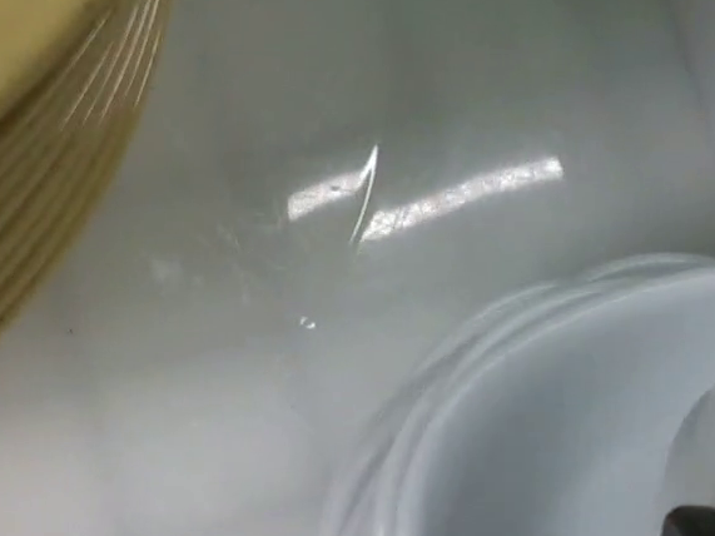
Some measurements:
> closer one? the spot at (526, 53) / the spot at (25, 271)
It looks like the spot at (25, 271) is nearer.
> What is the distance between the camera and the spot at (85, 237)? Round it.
Roughly 27 cm from the viewpoint.
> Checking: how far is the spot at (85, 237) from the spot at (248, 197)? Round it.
My estimate is 4 cm.
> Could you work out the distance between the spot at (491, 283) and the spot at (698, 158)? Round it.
They're about 6 cm apart.
